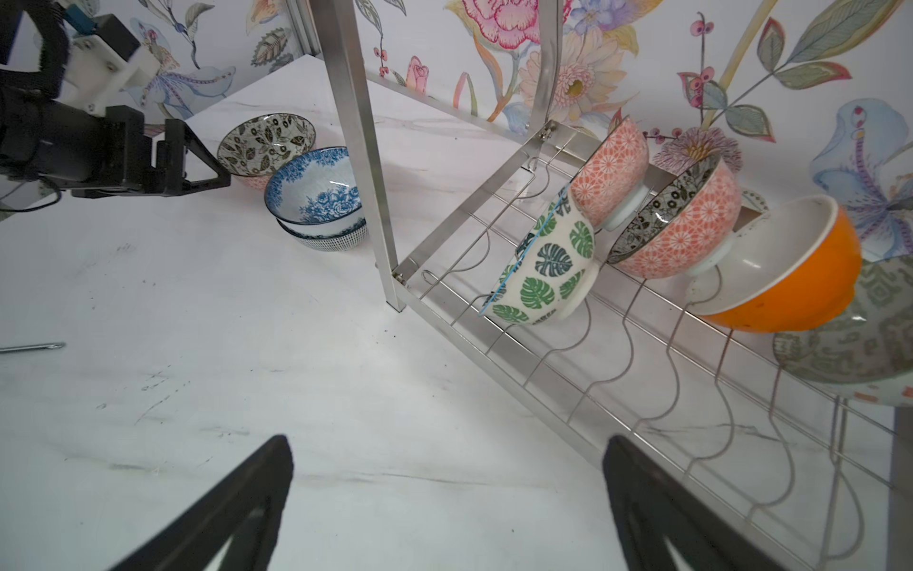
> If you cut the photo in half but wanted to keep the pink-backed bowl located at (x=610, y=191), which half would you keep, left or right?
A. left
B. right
B.
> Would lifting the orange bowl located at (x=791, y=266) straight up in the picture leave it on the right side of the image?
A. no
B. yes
B.
